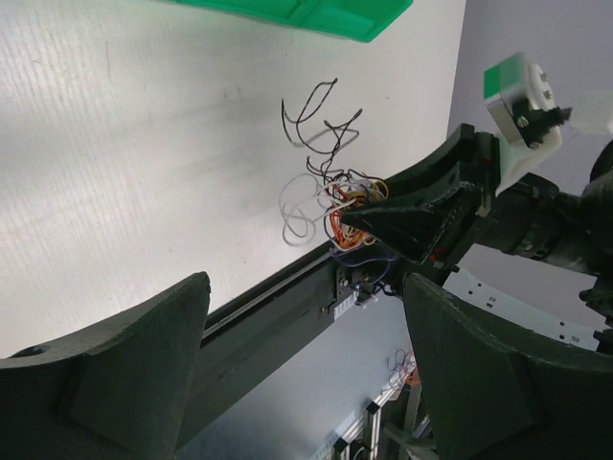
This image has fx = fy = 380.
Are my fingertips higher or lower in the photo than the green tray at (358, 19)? Lower.
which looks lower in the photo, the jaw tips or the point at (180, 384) The point at (180, 384).
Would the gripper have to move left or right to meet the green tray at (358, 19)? Right.
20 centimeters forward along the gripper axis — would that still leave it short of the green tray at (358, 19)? Yep.
